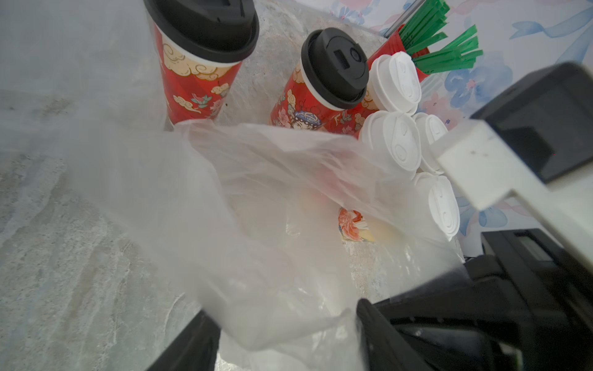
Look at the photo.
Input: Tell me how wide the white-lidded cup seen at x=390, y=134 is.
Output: 3.0 inches.
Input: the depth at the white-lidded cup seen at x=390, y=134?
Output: 8.9 inches.
